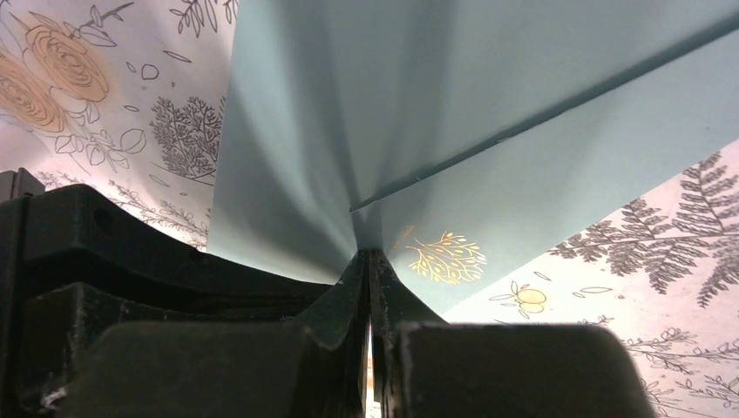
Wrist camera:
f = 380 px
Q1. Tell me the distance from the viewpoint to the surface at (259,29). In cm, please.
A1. 9.5 centimetres

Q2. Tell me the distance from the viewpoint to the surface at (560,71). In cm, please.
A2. 8.1 centimetres

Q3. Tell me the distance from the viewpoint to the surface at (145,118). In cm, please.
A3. 13.4 centimetres

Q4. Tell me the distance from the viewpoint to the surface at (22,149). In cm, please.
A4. 17.4 centimetres

